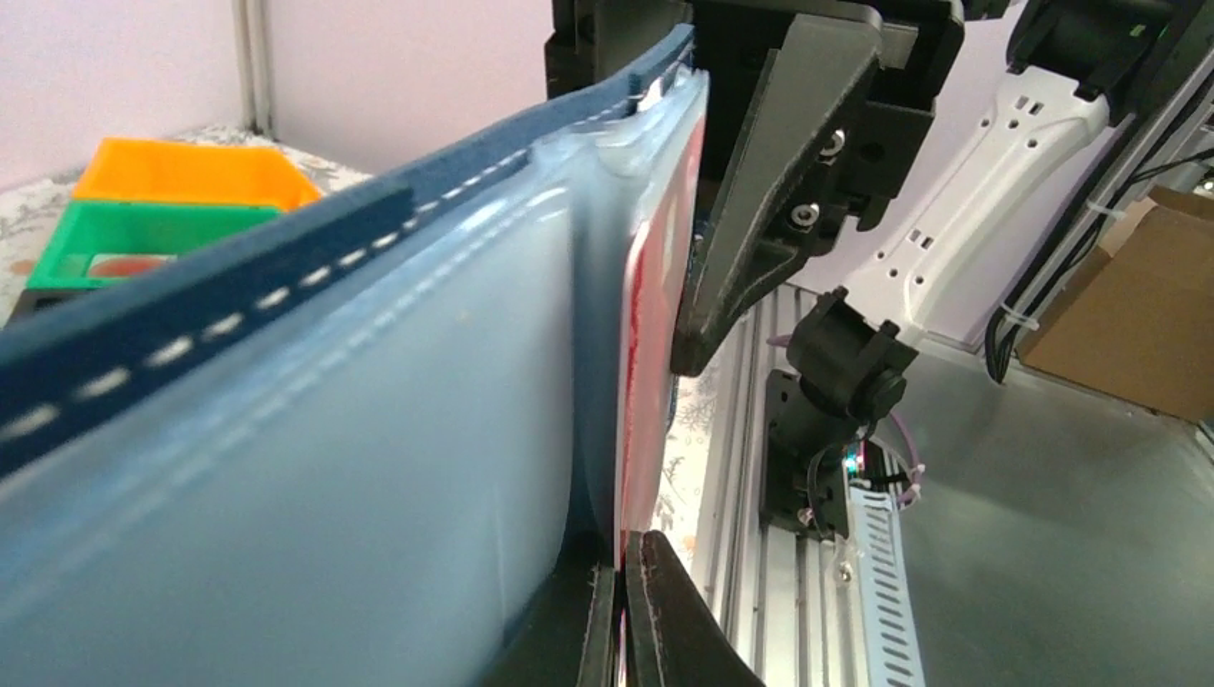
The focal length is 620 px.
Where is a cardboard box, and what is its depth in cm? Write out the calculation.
Location: (1123, 339)
Opposite edges: (1111, 393), (1181, 193)
Span in pixels = √((1181 − 1111)² + (393 − 193)²) = 212 px
True span ≈ 25.1 cm
Distance = focal length × true span / span in pixels = 620 × 25.1 / 212 = 73.4 cm
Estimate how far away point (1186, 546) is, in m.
0.584
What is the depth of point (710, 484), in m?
0.507
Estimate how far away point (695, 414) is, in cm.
57.1
